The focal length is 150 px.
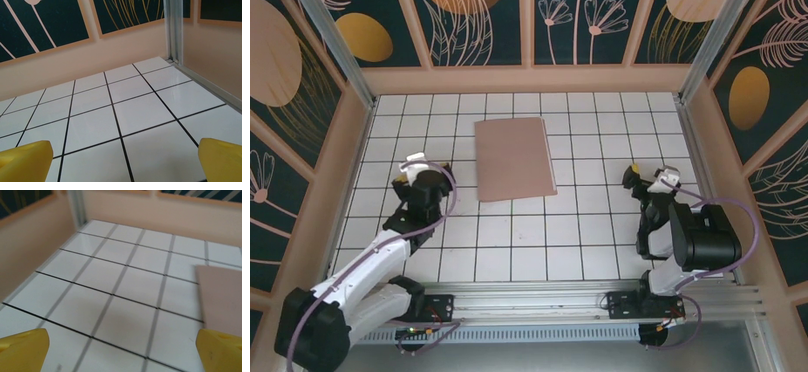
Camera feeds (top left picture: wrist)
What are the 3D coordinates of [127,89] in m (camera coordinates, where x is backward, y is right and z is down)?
(-0.376, 0.016, -0.008)

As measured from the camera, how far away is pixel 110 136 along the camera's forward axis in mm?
256

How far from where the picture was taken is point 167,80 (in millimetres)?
369

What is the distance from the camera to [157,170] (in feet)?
0.624

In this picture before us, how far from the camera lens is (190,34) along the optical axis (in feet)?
1.433

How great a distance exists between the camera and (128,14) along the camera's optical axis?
1.499 feet

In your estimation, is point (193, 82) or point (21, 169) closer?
point (21, 169)

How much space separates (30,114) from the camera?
37.5 centimetres

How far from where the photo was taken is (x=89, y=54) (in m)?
0.488

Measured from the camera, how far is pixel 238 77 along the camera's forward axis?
0.311m

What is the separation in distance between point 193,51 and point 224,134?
0.296 m

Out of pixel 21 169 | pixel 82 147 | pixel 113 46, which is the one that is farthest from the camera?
pixel 113 46

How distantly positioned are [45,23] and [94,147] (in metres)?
0.385

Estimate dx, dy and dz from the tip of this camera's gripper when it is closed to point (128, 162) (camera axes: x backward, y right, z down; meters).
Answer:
(-0.115, 0.009, 0.063)

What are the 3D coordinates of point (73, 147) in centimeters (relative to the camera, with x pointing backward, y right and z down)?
(-25.4, -8.1, 9.2)

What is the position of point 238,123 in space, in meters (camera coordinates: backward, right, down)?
(-0.223, 0.177, 0.046)

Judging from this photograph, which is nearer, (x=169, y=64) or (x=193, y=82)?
(x=193, y=82)

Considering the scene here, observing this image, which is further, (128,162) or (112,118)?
(112,118)

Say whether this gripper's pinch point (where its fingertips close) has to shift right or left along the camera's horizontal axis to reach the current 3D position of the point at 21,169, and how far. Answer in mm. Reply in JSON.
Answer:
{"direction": "left", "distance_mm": 47}

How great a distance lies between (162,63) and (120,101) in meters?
0.207

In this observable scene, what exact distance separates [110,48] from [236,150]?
46.4cm

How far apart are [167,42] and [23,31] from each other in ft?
1.473

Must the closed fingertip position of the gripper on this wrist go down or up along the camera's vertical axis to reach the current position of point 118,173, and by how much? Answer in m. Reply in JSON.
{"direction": "down", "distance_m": 0.073}

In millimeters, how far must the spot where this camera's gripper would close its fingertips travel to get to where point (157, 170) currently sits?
125

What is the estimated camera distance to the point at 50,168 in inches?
8.90

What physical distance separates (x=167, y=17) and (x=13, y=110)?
0.538 m

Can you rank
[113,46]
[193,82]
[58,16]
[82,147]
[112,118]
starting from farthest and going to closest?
[113,46] → [58,16] → [193,82] → [112,118] → [82,147]
